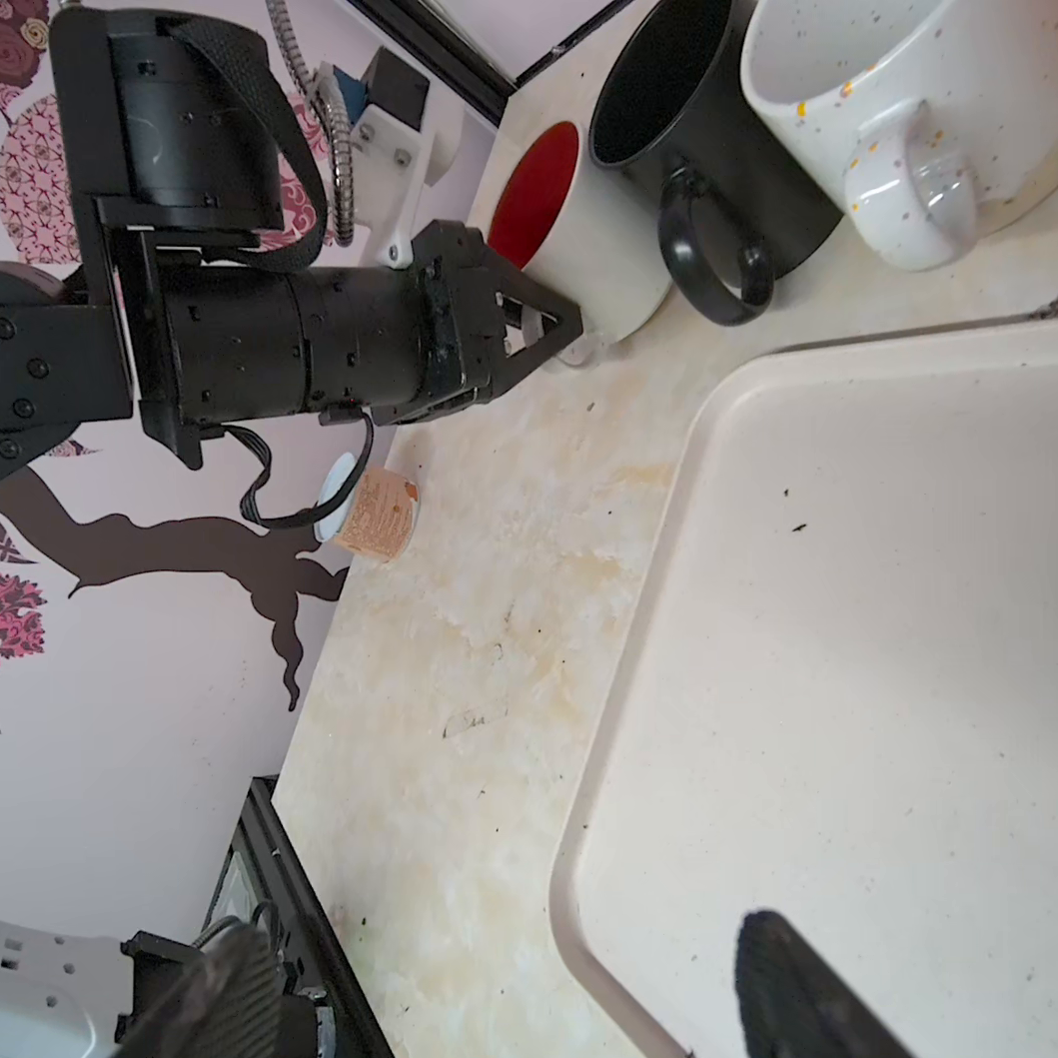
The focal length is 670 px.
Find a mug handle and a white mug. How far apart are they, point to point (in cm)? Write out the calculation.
Mug handle: pixel (731, 310), depth ≈ 29.1 cm
White mug: pixel (944, 114), depth ≈ 19.6 cm
Offset across the image ≈ 3.6 cm
Depth offset = 29.1 − 19.6 = 9.5 cm
Distance = √(offset across the image² + depth offset²) = √(3.6² + 9.5²) = 10.2 cm
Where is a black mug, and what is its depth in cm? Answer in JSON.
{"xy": [678, 131], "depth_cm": 26.4}
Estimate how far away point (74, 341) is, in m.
0.23
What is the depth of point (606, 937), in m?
0.30
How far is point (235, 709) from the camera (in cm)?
70.4
